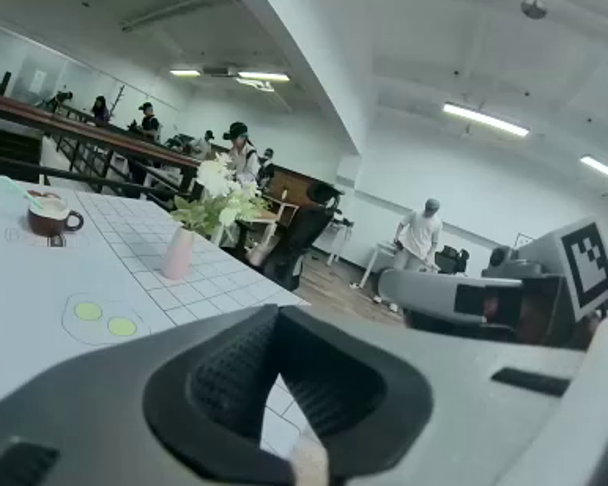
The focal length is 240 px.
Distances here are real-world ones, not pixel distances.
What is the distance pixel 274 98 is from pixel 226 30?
1.716 m

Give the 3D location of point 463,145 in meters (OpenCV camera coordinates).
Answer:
(3.107, -1.725, 3.876)

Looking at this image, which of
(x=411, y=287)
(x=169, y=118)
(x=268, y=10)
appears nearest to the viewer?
(x=411, y=287)

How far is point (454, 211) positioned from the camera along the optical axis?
13.310 ft

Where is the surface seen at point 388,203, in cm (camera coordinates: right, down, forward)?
(159.2, -70.4, 434.0)

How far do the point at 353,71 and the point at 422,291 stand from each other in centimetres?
338.3

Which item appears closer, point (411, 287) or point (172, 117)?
point (411, 287)

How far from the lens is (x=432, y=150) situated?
13.290 feet

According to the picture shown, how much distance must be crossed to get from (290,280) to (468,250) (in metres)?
3.946

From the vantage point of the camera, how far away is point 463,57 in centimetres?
227.6

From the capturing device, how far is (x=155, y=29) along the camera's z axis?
3.052m

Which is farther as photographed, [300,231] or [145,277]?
[300,231]

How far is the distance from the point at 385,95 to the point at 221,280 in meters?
4.483

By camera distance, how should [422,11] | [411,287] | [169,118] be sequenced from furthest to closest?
[169,118], [422,11], [411,287]

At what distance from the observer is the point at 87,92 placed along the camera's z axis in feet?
10.355

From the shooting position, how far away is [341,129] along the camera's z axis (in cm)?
319.7

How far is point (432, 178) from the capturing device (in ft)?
13.455

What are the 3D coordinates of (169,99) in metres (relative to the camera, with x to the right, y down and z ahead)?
(-3.408, -3.537, 4.704)

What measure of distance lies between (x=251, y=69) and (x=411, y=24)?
298.1cm

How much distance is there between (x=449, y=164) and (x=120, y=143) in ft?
16.083

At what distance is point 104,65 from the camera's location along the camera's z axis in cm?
312.6

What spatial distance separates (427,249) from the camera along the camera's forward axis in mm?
3155

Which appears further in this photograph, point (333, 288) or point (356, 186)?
point (356, 186)
